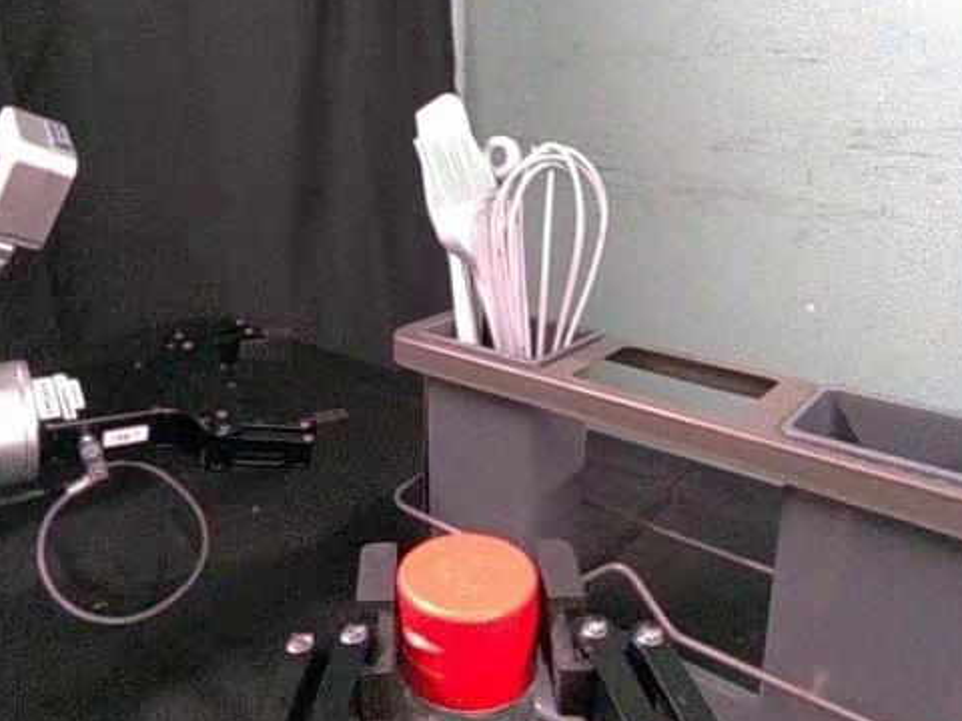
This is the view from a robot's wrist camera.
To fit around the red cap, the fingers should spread 1.0 in.
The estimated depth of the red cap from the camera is 5.3 in.
